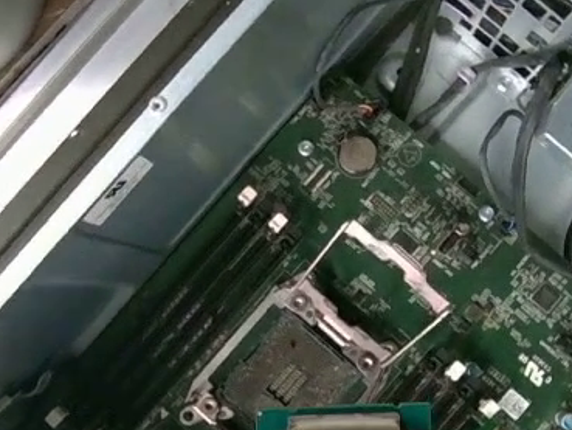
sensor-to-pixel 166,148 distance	230 mm
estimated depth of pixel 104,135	182 mm
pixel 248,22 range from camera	184 mm
